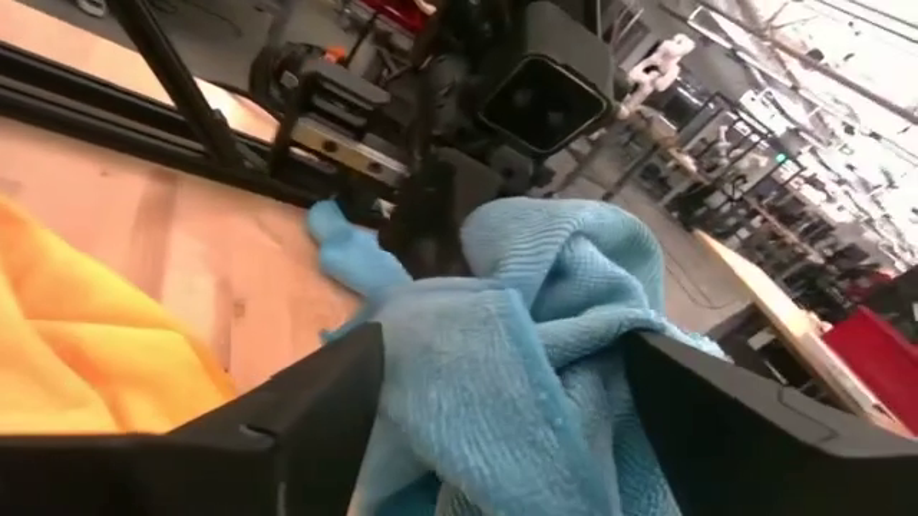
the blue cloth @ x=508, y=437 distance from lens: 9.1cm
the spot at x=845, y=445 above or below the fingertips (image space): below
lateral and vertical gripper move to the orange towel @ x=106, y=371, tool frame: 20.8cm to the left, then 9.2cm down
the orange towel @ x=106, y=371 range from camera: 25.7cm
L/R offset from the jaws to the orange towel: 20.8cm to the left
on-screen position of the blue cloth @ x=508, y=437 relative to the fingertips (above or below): below
